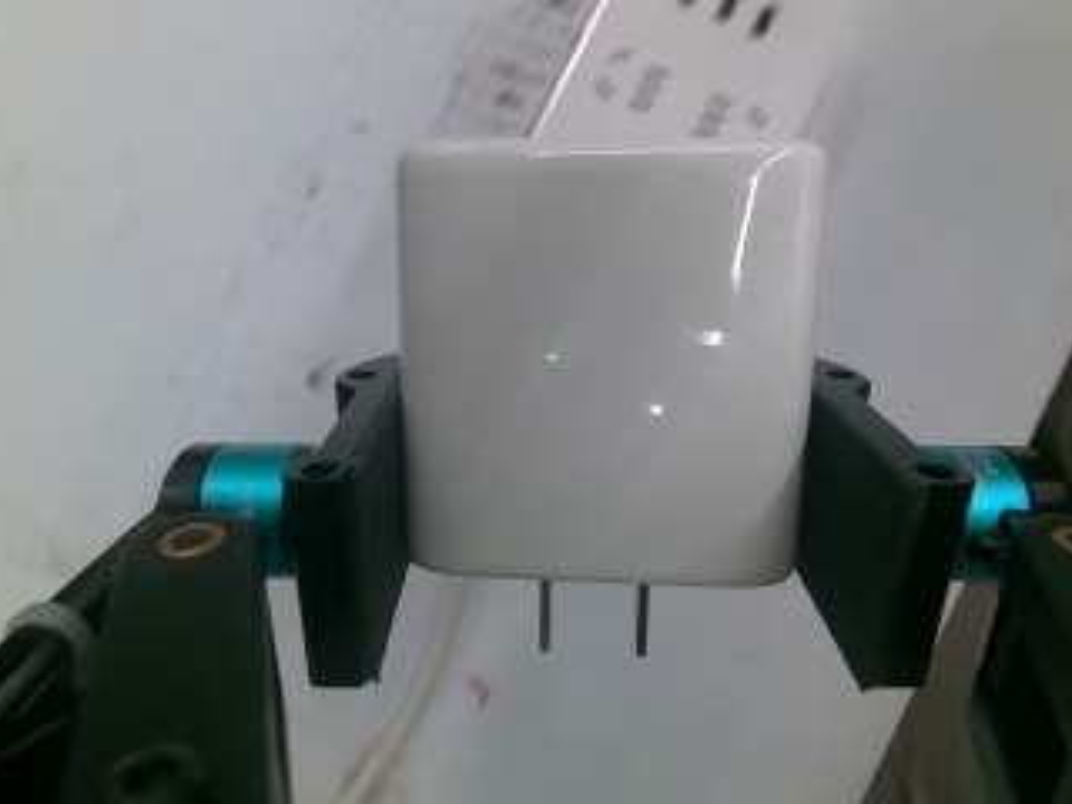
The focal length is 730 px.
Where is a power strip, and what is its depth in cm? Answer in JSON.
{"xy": [688, 68], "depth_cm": 26.1}
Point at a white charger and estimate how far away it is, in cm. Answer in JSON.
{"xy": [611, 262], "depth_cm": 8.7}
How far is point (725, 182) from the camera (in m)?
0.08
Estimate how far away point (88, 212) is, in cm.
29.6
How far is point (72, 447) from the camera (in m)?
0.29
